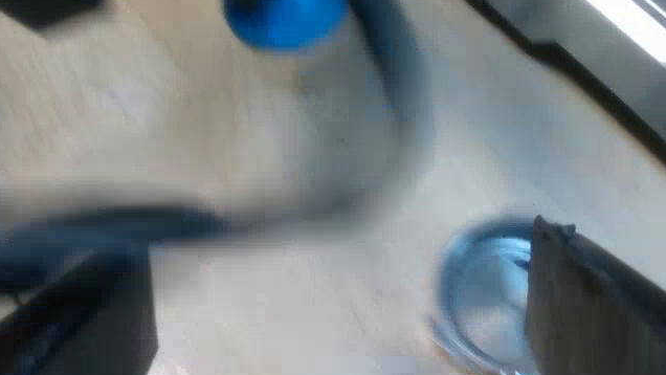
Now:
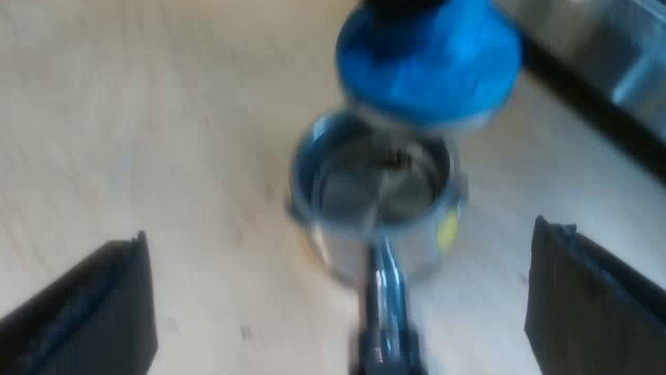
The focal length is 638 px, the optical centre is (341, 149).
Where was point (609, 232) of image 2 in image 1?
out of view
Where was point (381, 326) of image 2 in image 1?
out of view
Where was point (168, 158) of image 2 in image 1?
[271, 256]
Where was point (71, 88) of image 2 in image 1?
[170, 174]
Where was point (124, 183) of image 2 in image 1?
[230, 286]
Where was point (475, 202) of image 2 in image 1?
hidden
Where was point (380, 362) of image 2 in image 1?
out of view
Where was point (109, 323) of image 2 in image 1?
on the gripper
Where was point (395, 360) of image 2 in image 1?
out of view
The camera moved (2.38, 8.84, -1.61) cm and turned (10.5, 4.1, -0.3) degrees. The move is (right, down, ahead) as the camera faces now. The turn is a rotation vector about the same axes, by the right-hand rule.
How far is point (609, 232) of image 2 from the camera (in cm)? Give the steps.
Match in image 1: out of view, so can't triangulate
Estimated depth ≈ 25.9 cm
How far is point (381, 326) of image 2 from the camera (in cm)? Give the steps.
Match in image 1: out of view, so can't triangulate
Estimated depth ≈ 20.6 cm
